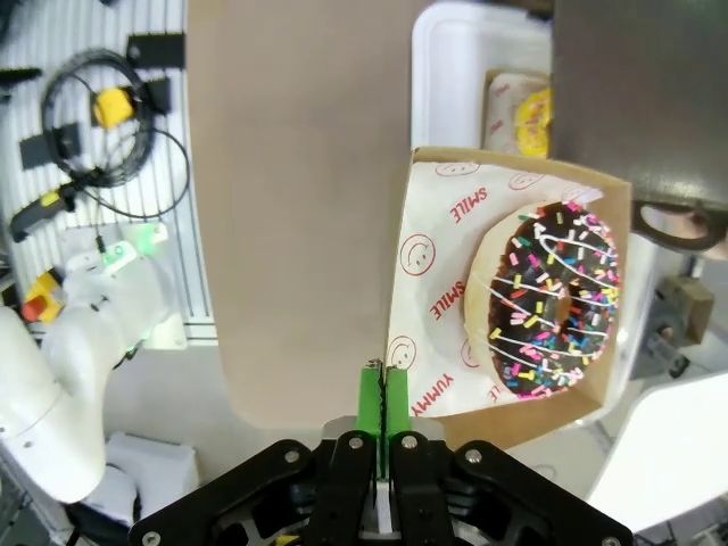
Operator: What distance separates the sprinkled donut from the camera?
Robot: 0.167 m
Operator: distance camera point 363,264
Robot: 0.504 m
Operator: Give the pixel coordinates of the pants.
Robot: I can't see the pants here.
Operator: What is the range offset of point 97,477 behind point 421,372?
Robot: 0.200 m
